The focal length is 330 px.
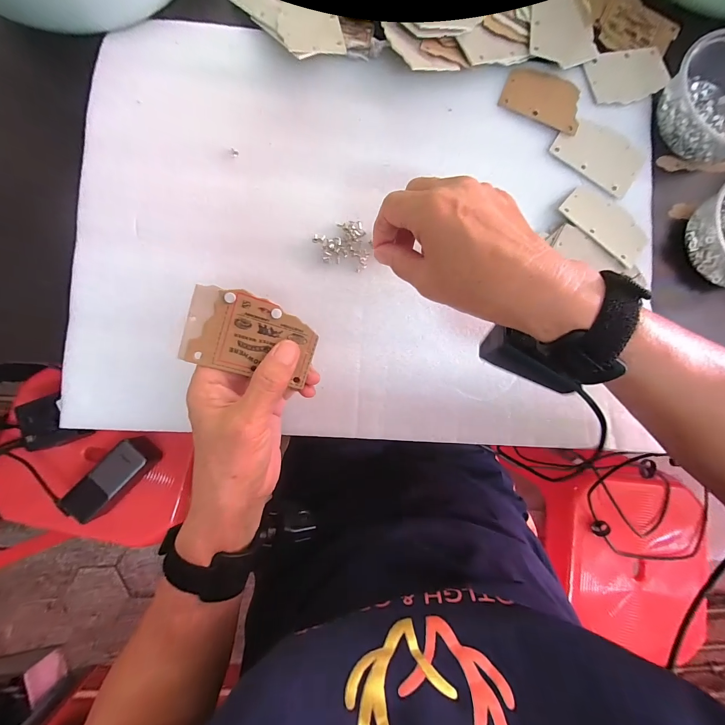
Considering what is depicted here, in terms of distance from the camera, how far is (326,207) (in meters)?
0.30

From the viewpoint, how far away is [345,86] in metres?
0.30

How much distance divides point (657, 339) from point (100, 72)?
46.0 cm

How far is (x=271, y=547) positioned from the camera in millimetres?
259

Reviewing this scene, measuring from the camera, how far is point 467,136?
1.025 ft

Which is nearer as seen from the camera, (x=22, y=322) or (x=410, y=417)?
(x=410, y=417)

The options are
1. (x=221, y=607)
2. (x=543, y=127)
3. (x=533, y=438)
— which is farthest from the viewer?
(x=543, y=127)

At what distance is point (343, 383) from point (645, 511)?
679 mm

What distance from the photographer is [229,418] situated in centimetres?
20.6

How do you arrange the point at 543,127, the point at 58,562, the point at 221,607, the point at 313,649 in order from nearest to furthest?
the point at 313,649
the point at 221,607
the point at 543,127
the point at 58,562

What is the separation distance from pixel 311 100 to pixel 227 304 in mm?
229

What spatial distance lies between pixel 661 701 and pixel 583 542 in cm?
52.9

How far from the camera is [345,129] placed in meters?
0.31

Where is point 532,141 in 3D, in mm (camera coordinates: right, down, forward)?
(165, -214, 315)

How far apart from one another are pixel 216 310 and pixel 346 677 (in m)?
0.22

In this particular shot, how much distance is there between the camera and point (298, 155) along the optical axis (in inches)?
11.88

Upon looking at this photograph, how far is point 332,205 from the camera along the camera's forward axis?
299 mm

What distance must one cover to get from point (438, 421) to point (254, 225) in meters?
0.24

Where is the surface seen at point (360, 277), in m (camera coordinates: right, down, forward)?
(-0.001, -0.077, 0.294)

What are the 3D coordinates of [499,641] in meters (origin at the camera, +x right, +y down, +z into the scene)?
(0.078, 0.158, 0.184)

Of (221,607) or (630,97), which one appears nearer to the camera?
(221,607)

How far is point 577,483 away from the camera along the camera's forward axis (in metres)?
0.59
